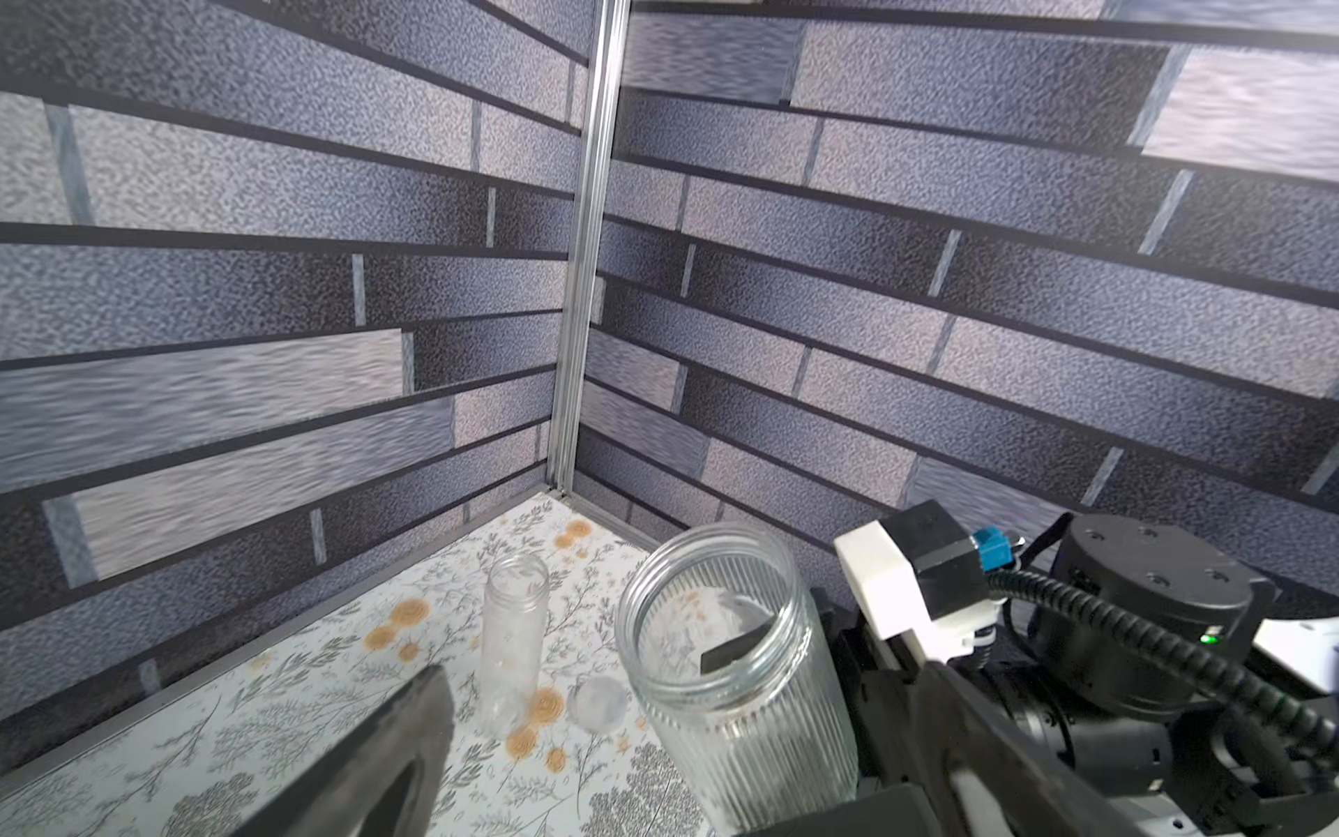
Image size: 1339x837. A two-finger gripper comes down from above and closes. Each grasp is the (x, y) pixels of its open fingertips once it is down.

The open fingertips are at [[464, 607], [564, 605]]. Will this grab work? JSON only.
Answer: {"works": true}

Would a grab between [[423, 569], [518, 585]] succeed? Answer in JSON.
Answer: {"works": false, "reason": "finger_hits_object"}

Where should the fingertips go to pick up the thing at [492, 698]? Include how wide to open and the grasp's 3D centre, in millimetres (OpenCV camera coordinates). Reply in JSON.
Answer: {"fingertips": [[472, 600], [559, 600]], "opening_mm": 75, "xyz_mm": [-145, 156, 426]}

